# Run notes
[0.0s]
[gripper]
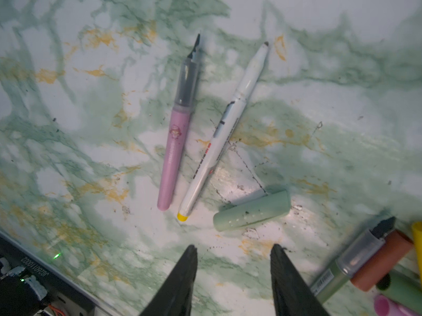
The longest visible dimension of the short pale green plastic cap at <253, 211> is 6 centimeters.
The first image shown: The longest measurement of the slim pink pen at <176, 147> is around 12 centimeters.
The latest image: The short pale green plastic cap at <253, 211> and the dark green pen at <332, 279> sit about 7 centimeters from each other.
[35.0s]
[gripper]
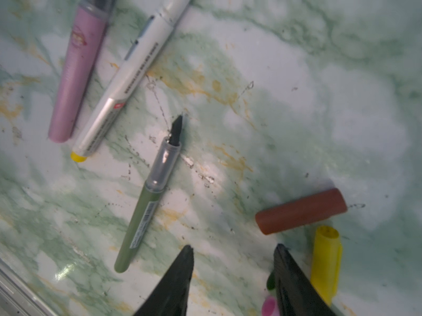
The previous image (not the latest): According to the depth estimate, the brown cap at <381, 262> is 11 centimeters from the camera.
